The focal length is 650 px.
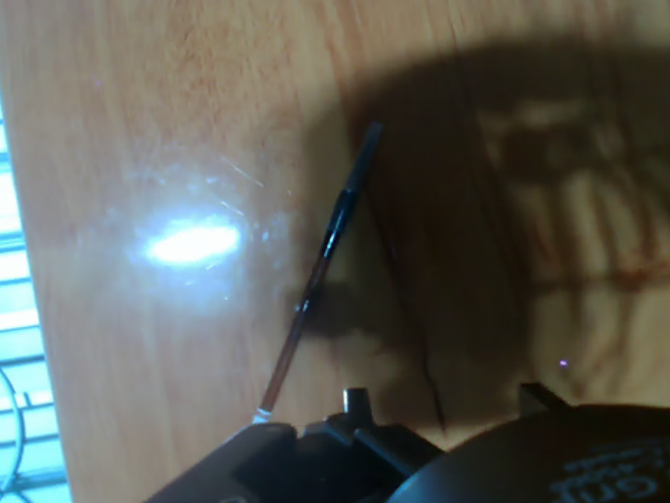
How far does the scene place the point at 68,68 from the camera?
0.370 m

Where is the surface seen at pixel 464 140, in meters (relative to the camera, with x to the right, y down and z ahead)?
(0.079, -0.068, 0.398)

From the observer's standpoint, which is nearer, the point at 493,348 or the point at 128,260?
the point at 128,260

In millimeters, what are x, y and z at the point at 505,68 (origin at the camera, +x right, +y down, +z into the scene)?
(104, -112, 399)

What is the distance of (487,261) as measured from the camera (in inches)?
15.87

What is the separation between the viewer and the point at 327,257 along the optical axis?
0.391 m

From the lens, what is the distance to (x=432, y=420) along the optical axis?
0.403m

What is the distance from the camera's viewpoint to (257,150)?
0.384 meters

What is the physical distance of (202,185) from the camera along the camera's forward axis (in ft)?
1.249

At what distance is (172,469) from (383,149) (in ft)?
0.747

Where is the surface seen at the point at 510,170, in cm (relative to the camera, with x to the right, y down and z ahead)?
(10.8, -5.0, 40.2)

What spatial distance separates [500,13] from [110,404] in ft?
1.079

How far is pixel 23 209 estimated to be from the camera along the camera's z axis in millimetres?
370

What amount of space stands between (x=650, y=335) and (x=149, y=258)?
0.315 m

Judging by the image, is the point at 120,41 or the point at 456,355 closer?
the point at 120,41

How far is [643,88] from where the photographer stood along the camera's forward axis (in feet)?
1.345

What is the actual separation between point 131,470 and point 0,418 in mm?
80

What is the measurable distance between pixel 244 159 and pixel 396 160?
3.60 inches

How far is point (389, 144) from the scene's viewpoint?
39.3cm

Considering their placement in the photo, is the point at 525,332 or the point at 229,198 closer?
the point at 229,198

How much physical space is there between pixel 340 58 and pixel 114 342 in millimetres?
213
